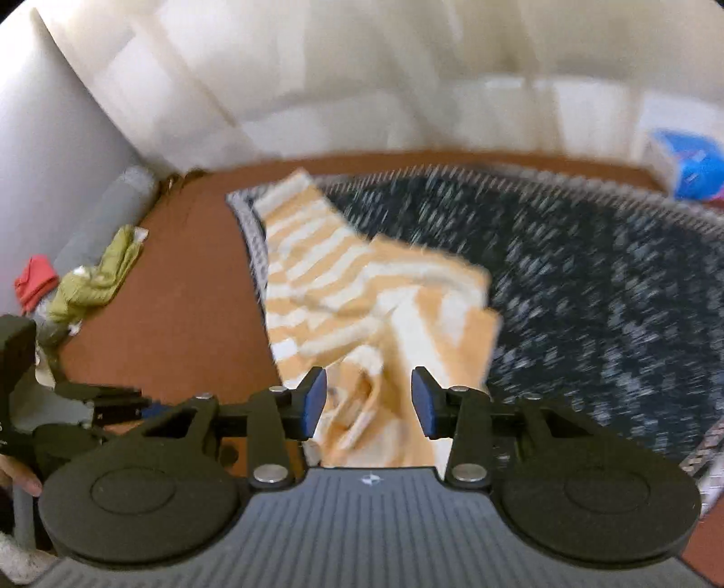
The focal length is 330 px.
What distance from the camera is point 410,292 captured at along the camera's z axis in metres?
0.319

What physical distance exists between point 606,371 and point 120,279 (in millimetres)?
860

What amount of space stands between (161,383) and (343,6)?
580 mm

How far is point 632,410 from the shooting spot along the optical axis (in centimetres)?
18.7

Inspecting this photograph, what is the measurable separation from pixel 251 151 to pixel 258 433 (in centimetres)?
77.5

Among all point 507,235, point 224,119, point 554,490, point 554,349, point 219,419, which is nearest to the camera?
point 554,490

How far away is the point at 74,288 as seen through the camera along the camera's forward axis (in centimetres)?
56.4

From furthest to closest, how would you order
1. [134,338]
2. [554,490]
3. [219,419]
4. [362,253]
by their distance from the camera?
[134,338] > [362,253] > [219,419] > [554,490]

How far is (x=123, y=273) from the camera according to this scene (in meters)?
0.630

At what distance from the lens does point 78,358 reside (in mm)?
528

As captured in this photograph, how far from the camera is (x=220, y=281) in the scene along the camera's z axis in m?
0.469

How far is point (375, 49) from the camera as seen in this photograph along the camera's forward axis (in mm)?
398

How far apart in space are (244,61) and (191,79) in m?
0.171

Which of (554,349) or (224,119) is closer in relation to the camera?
(554,349)

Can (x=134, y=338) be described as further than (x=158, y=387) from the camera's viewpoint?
Yes

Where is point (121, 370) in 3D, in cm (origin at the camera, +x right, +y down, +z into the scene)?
(-39.9, 13.0, 43.6)

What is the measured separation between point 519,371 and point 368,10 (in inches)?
18.70

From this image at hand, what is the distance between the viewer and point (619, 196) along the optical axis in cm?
31.2

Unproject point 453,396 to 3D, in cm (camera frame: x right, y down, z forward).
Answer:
(2.6, 3.1, 9.4)

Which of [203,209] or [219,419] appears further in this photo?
[203,209]

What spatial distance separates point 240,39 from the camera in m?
0.444

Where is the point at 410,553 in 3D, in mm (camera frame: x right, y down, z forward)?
(6, 38, 38)

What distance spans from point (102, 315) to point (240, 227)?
1.327 feet
